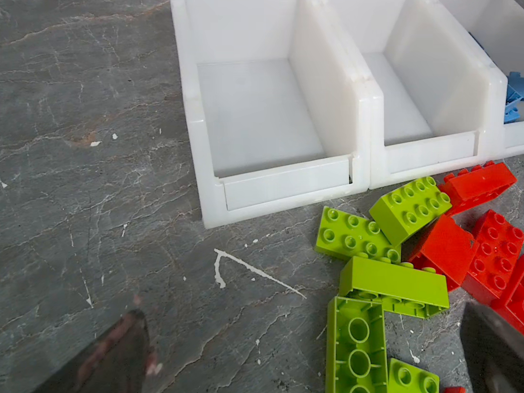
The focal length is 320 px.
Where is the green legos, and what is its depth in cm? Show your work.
Pixel: (393, 284)
Opposite edges: (390, 311), (400, 264)
Apparent size = sqrt((400 - 390)^2 + (311 - 264)^2) = 48 px
Physical size: about 3.2 cm
Depth = focal length * physical size / apparent size = 320 * 3.2 / 48 = 21.3 cm
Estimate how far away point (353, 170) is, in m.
0.24
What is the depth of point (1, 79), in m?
0.27
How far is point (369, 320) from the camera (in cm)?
20.5
